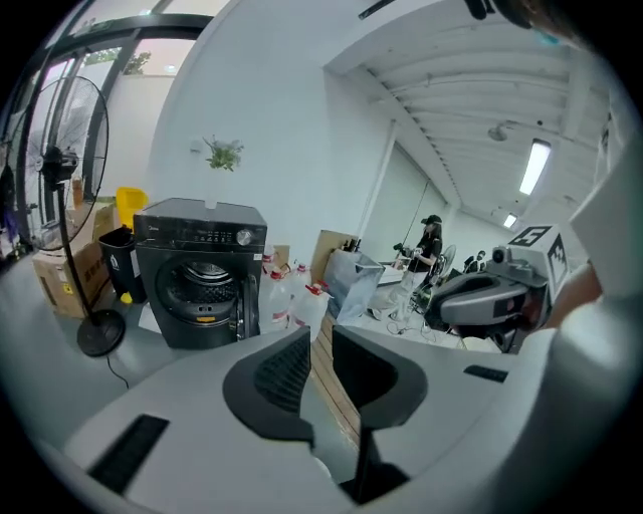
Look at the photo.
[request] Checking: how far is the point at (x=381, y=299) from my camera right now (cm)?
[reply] The point at (x=381, y=299) sits about 256 centimeters away.
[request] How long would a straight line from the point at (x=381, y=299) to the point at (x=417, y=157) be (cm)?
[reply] About 265 centimeters.
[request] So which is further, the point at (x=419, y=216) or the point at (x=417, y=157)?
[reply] That would be the point at (x=419, y=216).
